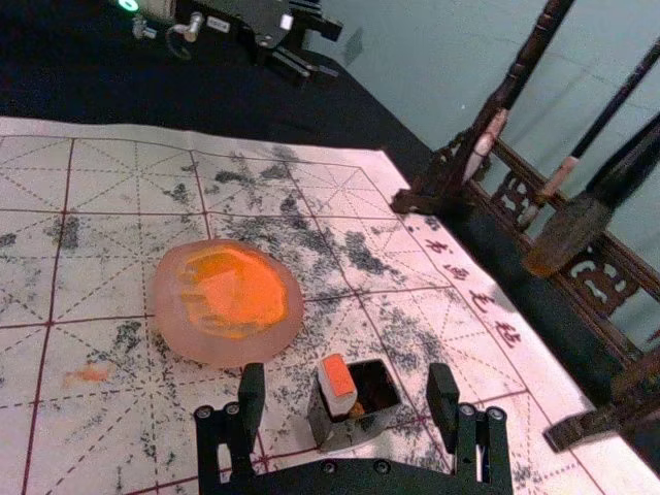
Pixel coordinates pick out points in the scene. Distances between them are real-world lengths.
> How far would I have to move to get from pixel (x=32, y=236) to pixel (x=557, y=15) in a straight line?
41.6cm
> Distance from camera: which is greater, pixel (x=66, y=91) or pixel (x=38, y=138)?
pixel (x=66, y=91)
> Camera-to-pixel (x=625, y=168) range?
25.3cm
> Pixel (x=274, y=141) or pixel (x=32, y=236): which one is farther away from the camera?
pixel (x=274, y=141)
